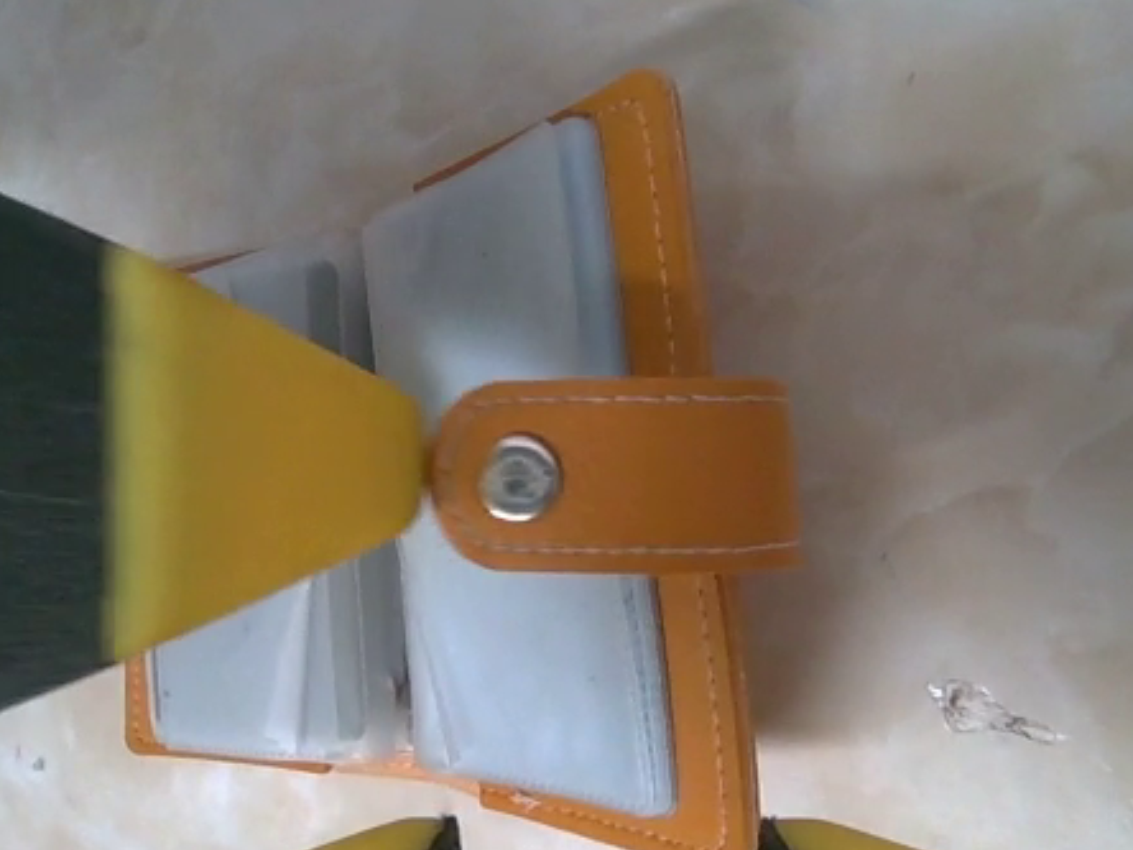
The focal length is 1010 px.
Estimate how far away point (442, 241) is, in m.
0.149
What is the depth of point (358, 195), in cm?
19.1
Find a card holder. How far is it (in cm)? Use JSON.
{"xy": [674, 453], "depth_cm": 10.7}
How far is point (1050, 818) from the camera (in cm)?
13.2
